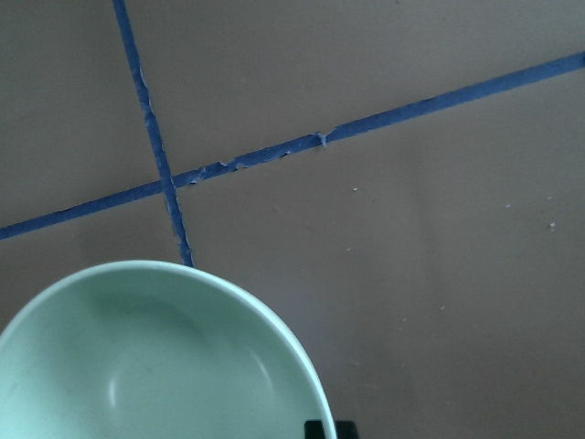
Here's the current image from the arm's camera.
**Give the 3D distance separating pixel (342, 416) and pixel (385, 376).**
4.5cm

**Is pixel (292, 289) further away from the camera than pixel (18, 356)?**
Yes

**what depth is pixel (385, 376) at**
30.4cm

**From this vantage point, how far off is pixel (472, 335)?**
29.1cm

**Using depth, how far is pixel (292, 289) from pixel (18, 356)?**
17.9cm

